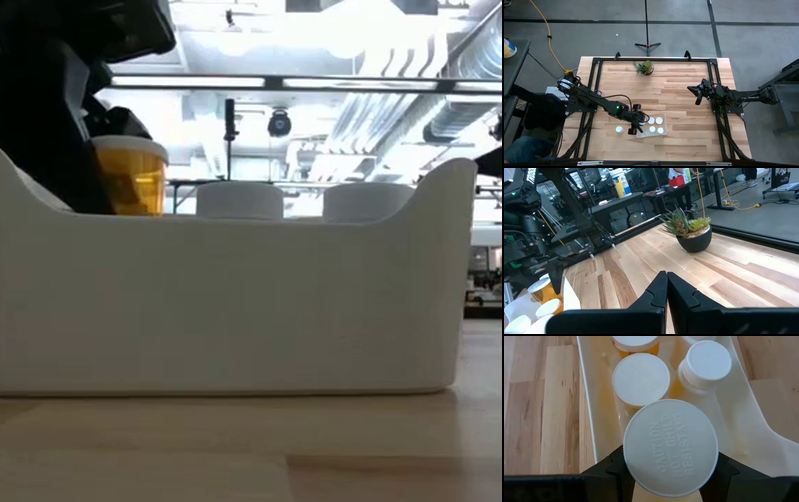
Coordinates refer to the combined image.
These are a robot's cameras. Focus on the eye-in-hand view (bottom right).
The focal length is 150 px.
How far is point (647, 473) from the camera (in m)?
0.073
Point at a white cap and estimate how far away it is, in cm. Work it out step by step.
Pixel: (670, 446)
Edge pixels: (623, 448), (717, 448)
Span in the image = 717 - 623 = 94 px
True span: about 4.8 cm
Distance from the camera = focal length * true span / span in the image = 150 * 4.8 / 94 = 7.7 cm
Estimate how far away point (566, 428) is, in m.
0.183
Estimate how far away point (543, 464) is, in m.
0.172
